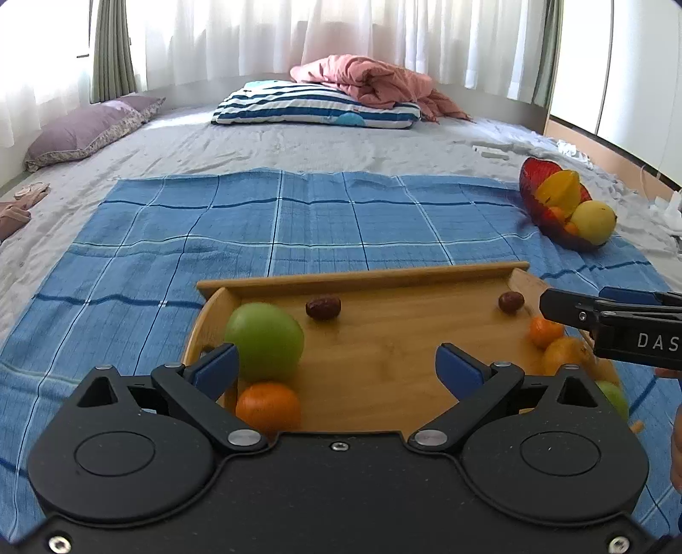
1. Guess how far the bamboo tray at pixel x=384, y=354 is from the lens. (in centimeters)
approximately 26.2 cm
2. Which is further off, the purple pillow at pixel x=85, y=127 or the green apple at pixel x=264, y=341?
the purple pillow
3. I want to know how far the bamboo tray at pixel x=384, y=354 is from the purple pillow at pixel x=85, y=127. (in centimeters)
approximately 123.1 cm
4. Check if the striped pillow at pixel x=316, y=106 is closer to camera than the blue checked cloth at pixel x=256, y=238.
no
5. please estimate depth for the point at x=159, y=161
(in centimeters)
approximately 66.5 cm
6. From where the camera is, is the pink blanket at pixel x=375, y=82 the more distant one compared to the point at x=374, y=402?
yes
